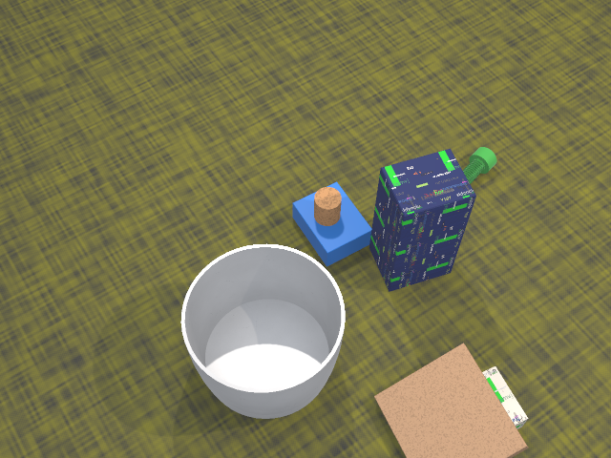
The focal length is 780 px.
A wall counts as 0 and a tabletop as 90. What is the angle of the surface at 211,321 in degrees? 9
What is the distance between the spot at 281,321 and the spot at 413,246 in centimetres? 14
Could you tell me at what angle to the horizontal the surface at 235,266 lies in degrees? 87
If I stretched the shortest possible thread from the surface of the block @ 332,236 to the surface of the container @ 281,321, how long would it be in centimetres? 5
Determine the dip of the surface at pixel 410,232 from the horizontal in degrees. 90
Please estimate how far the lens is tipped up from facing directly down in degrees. 32
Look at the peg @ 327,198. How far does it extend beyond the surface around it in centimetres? 3
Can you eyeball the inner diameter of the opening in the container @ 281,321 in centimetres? 13
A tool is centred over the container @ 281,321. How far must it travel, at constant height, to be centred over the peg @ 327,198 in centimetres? 15
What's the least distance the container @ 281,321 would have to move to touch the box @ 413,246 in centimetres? 7
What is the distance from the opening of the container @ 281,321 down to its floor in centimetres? 8
